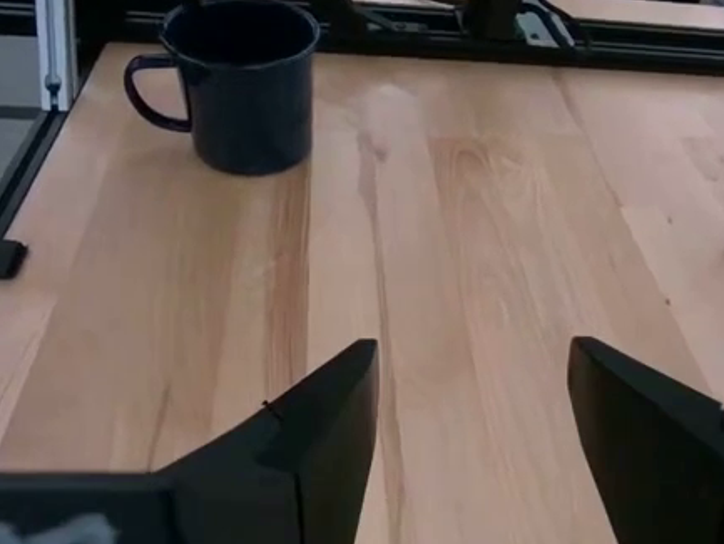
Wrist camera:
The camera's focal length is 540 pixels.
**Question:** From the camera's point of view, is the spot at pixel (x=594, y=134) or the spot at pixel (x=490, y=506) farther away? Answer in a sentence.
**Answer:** Looking at the spot at pixel (x=490, y=506) and the spot at pixel (x=594, y=134), the one further back is the spot at pixel (x=594, y=134).

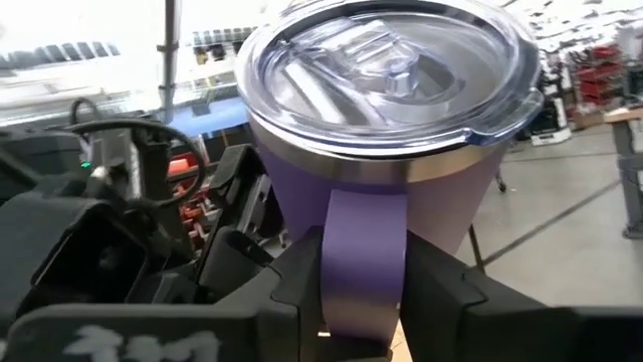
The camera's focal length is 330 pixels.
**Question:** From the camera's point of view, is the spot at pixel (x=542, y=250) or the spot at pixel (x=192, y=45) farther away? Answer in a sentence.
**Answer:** Looking at the spot at pixel (x=192, y=45) and the spot at pixel (x=542, y=250), the one further back is the spot at pixel (x=192, y=45).

